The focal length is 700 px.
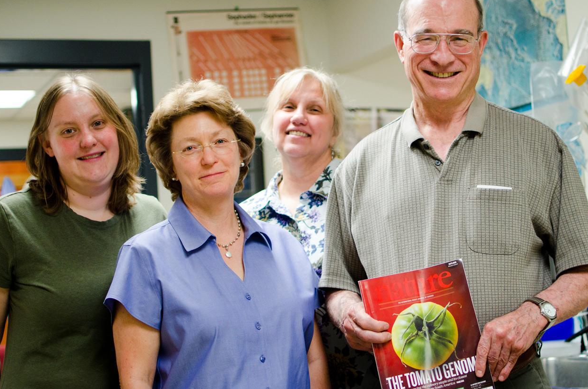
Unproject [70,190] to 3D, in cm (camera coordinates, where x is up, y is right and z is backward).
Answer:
(1, -57, -179)

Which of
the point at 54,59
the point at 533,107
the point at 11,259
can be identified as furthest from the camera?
the point at 54,59

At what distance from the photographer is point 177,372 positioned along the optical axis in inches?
57.1

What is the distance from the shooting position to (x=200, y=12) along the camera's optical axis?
3955 millimetres

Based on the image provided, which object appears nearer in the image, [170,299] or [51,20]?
[170,299]

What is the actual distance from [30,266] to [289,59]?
2.72 m

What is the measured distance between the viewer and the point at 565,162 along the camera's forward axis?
1.51 m

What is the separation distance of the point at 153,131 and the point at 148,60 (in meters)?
2.36

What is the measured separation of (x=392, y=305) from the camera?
56.2 inches

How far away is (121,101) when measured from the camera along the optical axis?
20.4ft

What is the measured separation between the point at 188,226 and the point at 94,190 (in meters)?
0.36

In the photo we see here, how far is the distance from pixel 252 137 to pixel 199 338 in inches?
20.6

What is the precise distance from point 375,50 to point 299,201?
1865 mm

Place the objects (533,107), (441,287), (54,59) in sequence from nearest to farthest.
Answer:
1. (441,287)
2. (533,107)
3. (54,59)

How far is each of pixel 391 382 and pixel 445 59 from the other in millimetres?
695

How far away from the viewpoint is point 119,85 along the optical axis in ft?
18.4

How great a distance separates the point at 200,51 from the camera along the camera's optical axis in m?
3.94

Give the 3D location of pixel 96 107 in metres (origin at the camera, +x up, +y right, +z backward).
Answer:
(0.22, -0.50, -1.78)

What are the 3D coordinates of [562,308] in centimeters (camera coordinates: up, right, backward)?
(-23, 54, -140)

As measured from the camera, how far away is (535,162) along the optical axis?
4.97ft

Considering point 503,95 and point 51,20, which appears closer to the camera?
point 503,95

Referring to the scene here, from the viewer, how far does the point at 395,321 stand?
1.42m

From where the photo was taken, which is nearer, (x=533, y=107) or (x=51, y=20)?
(x=533, y=107)
